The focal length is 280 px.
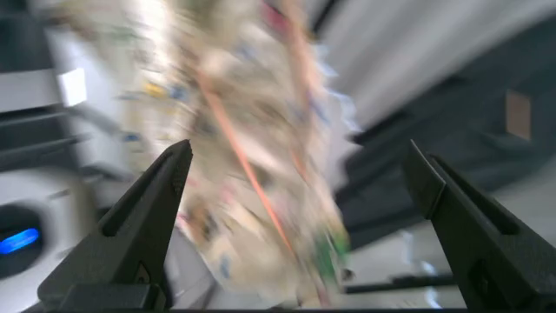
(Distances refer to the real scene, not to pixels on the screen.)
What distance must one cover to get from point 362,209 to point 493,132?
0.265m

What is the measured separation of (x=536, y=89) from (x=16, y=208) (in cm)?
66.6

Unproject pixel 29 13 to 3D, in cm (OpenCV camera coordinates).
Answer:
(-30.8, -18.0, 34.5)

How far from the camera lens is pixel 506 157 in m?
0.366

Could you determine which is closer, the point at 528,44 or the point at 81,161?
the point at 81,161

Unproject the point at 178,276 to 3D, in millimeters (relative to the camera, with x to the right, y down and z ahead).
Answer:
(-250, 307, 715)

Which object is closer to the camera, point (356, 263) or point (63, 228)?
point (63, 228)

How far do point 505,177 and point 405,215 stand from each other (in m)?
0.161

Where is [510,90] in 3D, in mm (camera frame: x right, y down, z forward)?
(375, -106, 442)

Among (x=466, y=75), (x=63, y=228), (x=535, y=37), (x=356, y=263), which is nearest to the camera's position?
(x=63, y=228)

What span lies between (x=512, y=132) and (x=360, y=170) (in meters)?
0.447

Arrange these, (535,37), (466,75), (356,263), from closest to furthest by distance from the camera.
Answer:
1. (535,37)
2. (466,75)
3. (356,263)

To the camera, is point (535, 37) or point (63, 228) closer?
point (63, 228)

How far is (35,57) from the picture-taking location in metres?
0.326

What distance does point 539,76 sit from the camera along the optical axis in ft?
1.338

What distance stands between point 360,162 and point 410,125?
195mm

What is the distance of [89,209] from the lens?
301 mm

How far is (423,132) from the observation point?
606 mm

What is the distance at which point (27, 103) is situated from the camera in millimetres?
301

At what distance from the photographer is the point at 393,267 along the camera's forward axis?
1278mm

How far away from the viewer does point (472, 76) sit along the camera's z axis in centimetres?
56.1

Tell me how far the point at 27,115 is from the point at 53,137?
0.033 meters

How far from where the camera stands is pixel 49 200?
283 mm
